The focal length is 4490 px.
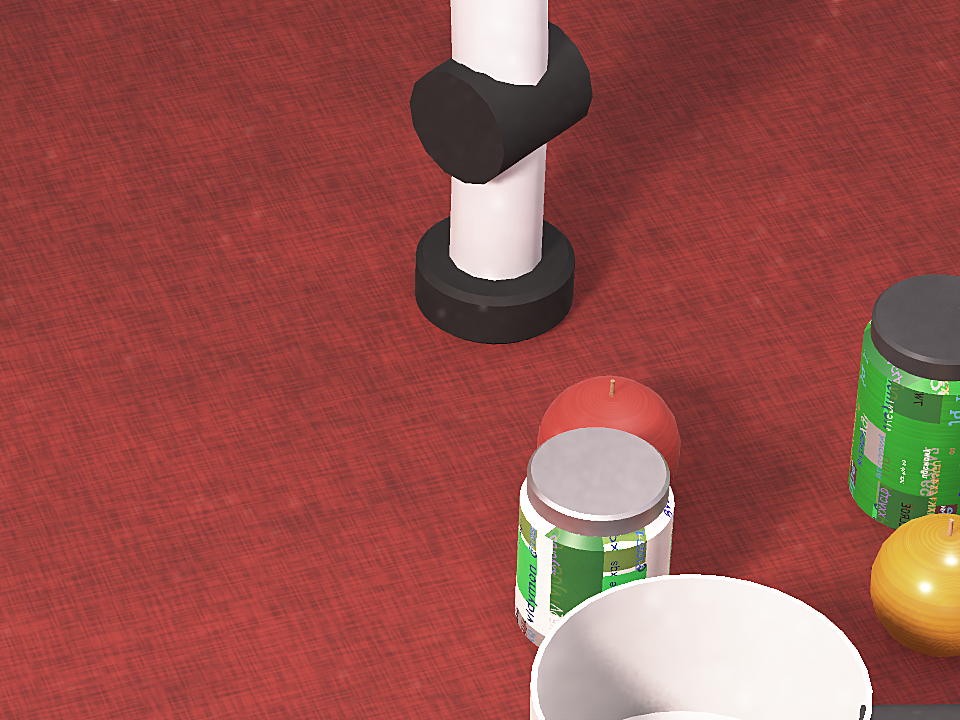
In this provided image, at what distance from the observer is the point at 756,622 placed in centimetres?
230.0

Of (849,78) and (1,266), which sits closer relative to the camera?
(1,266)

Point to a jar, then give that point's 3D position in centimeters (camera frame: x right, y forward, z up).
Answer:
(589, 522), at (5.6, 231.3, -8.4)

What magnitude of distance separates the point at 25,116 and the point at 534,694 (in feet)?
2.241

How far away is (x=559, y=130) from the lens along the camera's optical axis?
8.291 feet

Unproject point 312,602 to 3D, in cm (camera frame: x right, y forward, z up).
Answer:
(-9.0, 241.0, -13.0)

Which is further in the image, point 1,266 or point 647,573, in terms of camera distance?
point 1,266

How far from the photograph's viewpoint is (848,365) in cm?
257.9

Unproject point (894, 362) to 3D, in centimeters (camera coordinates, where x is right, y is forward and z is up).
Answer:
(22.2, 240.0, -0.1)

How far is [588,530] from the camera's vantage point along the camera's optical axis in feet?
7.600

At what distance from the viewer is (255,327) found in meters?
2.591

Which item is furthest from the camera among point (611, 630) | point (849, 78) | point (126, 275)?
point (849, 78)

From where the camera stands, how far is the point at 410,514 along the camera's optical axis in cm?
246.8

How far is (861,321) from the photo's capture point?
2611mm

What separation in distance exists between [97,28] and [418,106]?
37.0 cm

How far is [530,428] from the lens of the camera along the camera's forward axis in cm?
252.7

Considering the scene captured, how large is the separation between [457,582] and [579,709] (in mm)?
142

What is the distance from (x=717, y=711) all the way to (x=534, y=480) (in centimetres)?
15.5
